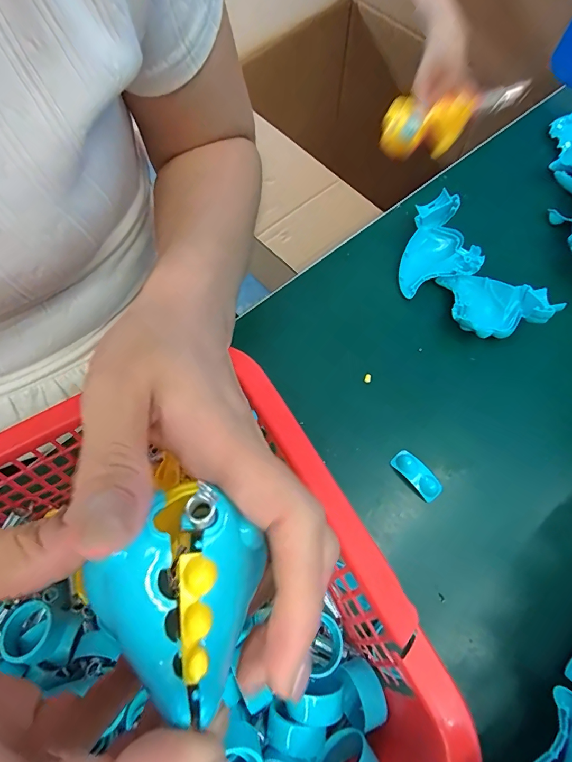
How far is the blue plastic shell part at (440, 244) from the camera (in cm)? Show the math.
Edge pixels: (441, 191), (475, 273)
Real size ≈ 6.6 cm
Apparent size = sqrt((475 - 441)^2 + (273 - 191)^2) = 89 px
Focal length ≈ 410 px
Distance from the camera = focal length * real size / apparent size = 410 * 6.6 / 89 = 30.4 cm
